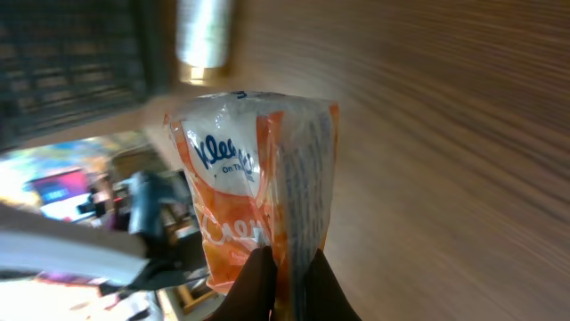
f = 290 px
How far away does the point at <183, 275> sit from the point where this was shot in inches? 18.3
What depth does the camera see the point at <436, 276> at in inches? 7.9
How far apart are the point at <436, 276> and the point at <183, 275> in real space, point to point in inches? 15.3
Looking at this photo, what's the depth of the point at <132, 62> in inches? 20.0
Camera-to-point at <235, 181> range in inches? 3.2
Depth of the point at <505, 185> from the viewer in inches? 6.0
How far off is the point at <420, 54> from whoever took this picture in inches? 6.6
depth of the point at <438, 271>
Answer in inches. 7.8
